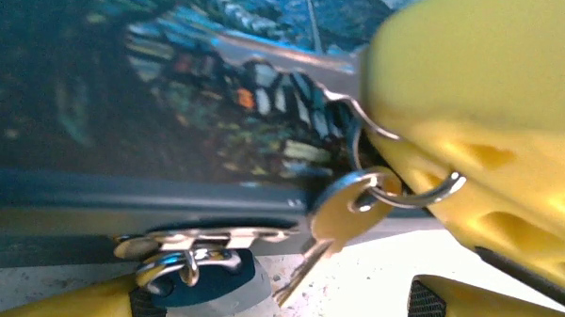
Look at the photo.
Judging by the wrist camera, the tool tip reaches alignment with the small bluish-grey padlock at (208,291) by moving up.
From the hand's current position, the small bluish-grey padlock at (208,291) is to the left.
